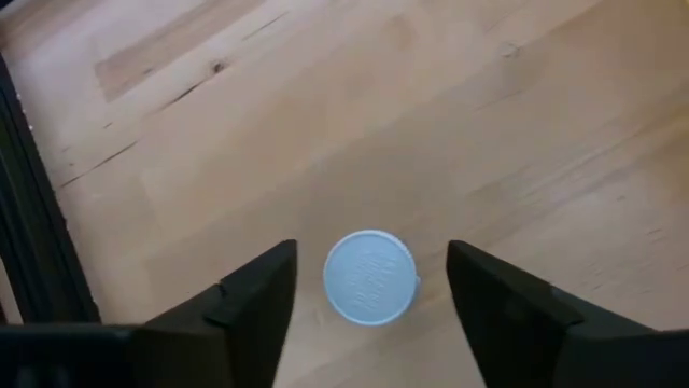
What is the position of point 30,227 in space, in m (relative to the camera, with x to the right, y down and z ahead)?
(-0.173, 0.017, 0.188)

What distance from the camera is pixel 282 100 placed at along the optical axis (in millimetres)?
180

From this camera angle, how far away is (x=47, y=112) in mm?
209

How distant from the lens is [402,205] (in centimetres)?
16.5

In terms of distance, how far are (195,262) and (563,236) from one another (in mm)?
177

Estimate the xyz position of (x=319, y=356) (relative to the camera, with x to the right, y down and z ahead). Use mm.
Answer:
(-13, 76, 166)

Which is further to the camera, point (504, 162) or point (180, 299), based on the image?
point (180, 299)

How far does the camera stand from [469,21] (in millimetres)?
166

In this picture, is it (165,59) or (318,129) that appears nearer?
(318,129)

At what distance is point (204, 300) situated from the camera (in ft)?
0.22

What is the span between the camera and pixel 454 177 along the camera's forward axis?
16.1 cm

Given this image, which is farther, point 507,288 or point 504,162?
point 504,162

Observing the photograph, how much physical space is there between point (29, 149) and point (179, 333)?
0.732 feet

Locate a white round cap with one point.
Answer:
(368,276)

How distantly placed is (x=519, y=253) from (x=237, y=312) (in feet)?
0.43

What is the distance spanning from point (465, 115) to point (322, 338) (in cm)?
12.5

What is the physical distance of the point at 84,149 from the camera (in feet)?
0.66

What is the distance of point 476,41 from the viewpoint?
16.5 cm
